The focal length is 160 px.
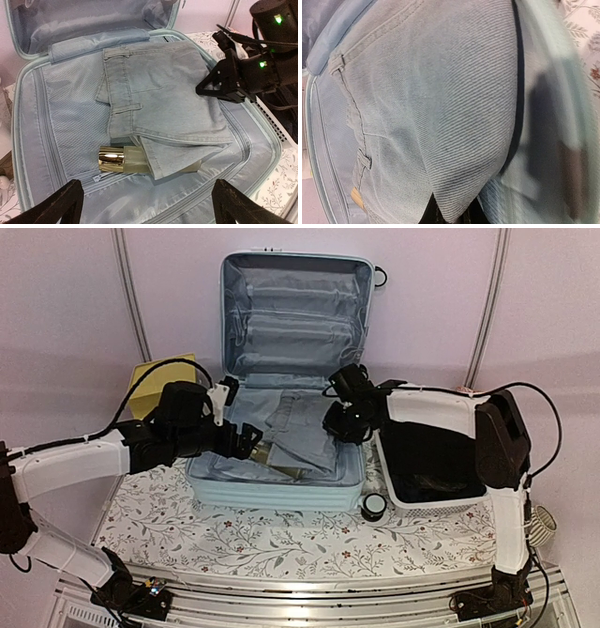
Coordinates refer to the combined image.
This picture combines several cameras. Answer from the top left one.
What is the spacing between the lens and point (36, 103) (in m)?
0.247

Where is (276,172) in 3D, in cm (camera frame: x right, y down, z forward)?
(34.2, 16.6, 30.3)

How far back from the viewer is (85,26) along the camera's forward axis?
38.4cm

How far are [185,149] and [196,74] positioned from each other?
15.6 cm

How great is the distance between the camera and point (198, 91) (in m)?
0.279

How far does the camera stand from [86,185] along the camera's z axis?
20.5 cm

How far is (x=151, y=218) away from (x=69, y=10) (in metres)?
0.492

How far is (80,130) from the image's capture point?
0.261 m

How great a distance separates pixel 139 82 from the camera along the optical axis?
0.286 m

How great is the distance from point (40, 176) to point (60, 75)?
21.1 cm

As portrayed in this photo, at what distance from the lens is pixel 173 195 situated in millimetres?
212

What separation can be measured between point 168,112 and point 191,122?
4.3 centimetres

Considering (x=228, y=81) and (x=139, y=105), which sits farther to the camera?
(x=139, y=105)

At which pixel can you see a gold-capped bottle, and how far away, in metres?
(118, 159), 0.223 metres

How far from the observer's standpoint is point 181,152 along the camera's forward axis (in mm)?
232

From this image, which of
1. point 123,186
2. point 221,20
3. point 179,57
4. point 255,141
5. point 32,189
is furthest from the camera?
point 221,20

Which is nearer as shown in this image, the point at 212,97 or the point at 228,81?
the point at 228,81

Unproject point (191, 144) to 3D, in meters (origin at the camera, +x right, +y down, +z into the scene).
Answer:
(0.070, 0.055, 0.238)
